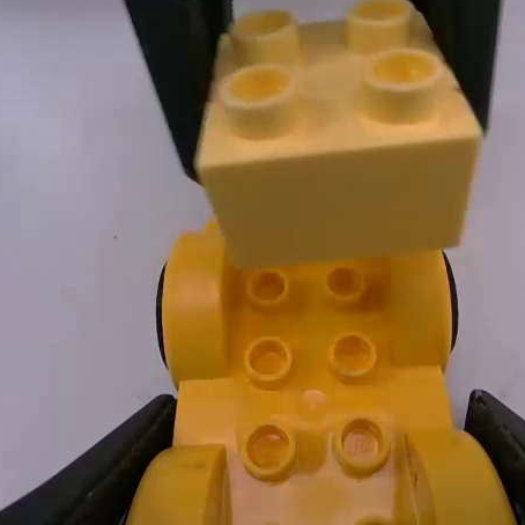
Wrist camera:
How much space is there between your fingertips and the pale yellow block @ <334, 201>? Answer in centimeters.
5.7
